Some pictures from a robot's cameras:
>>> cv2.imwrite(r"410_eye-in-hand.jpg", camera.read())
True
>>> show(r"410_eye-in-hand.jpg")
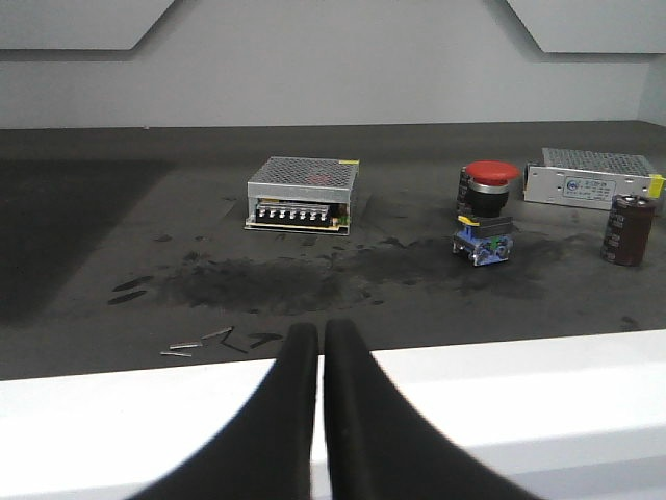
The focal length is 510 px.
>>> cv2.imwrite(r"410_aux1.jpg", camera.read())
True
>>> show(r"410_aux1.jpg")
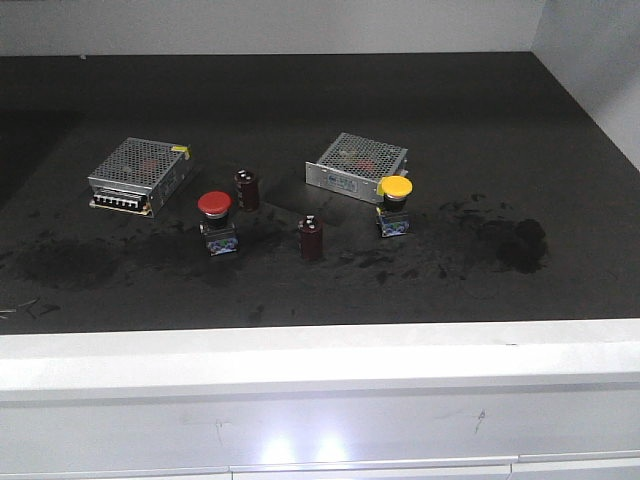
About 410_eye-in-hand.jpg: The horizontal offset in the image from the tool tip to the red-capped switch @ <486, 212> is 13.3 centimeters to the right.
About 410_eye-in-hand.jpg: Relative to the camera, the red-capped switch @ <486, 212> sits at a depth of 40.0 centimeters.
